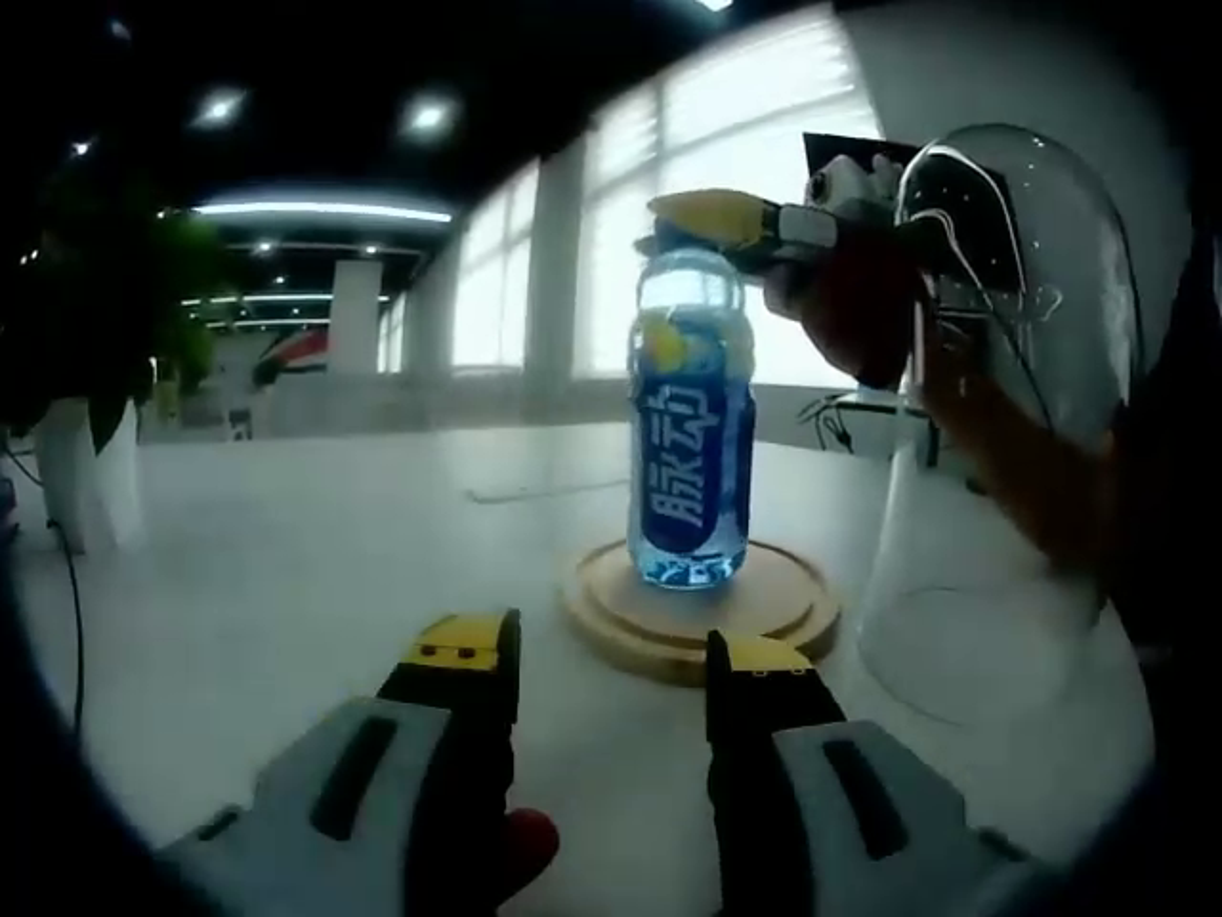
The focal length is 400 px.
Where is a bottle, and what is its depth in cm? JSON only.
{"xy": [690, 342], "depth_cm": 18.9}
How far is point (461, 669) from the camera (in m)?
0.08
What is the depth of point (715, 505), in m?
0.20
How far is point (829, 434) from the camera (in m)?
1.04
